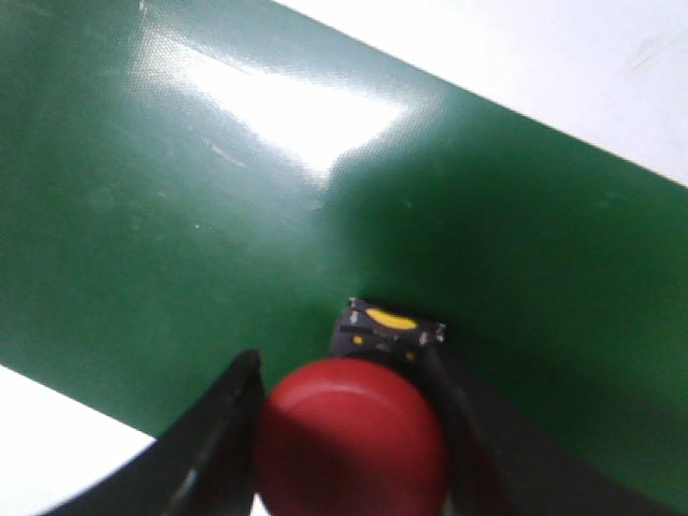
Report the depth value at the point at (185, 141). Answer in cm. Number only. 17.3
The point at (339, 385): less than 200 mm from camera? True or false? True
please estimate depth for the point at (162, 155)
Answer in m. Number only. 0.175
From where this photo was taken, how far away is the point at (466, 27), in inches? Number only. 8.8
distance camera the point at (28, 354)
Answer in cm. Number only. 18.7
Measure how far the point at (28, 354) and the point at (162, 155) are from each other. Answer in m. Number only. 0.086
